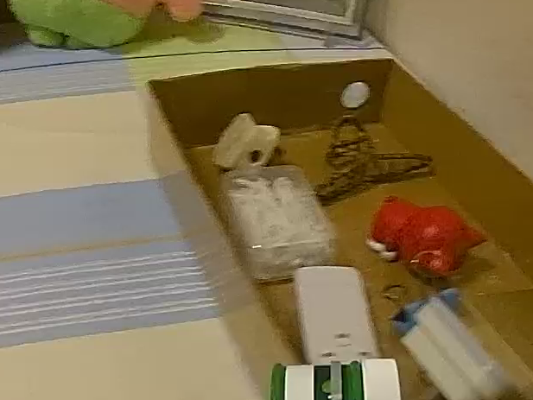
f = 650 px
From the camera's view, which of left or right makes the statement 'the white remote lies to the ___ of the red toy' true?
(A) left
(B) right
A
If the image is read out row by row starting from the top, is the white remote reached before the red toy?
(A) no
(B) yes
A
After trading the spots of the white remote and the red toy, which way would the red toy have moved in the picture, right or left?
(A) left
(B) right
A
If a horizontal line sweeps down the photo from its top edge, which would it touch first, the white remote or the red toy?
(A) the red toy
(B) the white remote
A
